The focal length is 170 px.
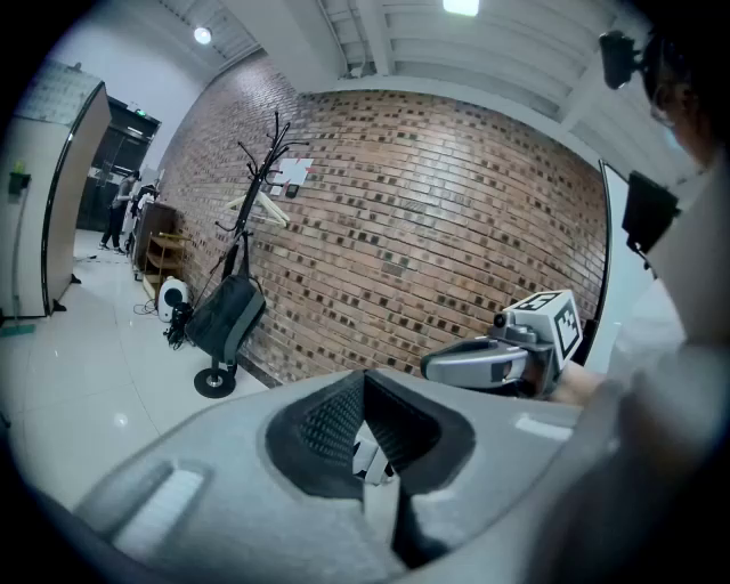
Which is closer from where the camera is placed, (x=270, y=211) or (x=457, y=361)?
(x=457, y=361)

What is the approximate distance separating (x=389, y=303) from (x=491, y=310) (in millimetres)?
561

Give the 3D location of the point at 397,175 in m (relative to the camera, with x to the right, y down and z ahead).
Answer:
(0.186, -0.680, 0.894)

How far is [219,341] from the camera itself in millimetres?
712

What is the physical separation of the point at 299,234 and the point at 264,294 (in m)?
0.495

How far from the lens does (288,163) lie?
1058mm

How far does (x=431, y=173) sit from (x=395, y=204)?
29.3cm

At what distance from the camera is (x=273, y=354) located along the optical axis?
3.659 feet

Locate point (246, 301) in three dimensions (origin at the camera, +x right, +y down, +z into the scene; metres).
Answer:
(-0.629, 0.059, 0.806)

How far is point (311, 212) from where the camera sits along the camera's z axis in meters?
1.017

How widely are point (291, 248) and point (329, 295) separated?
0.413 metres

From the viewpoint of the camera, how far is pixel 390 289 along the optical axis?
0.923 m

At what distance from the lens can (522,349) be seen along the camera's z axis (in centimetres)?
13.5

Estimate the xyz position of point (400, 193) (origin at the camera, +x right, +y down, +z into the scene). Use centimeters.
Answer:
(19.9, -55.4, 89.4)

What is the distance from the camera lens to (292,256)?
1.053 meters

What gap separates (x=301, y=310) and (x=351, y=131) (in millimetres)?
1280

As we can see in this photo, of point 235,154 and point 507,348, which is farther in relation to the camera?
point 235,154

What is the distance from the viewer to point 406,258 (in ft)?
2.954

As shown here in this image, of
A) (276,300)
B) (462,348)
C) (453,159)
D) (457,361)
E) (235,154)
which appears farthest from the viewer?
(235,154)

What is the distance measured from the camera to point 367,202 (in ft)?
3.075

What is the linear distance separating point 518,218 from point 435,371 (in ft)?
3.679

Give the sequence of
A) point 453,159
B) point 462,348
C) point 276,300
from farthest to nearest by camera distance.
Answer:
point 276,300 → point 453,159 → point 462,348

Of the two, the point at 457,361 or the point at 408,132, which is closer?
the point at 457,361
